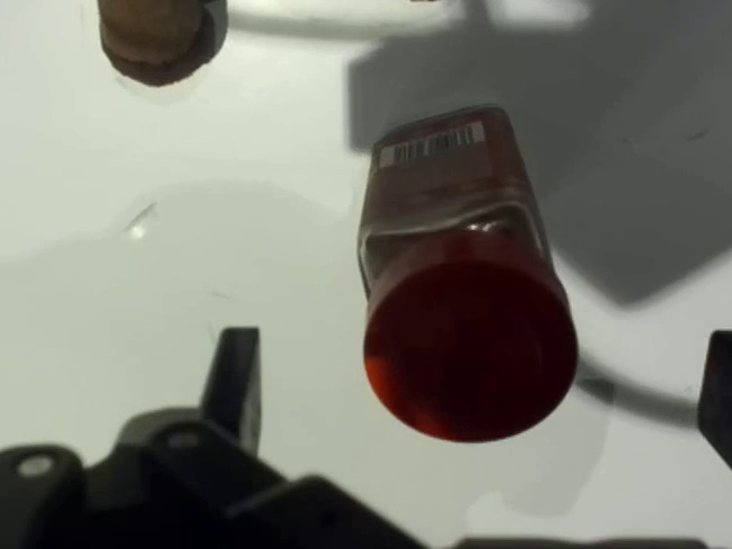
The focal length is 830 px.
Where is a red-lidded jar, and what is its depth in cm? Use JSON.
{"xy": [467, 325], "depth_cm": 16.3}
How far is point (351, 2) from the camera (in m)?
0.244
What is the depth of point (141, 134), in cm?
27.0
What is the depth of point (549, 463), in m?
0.311
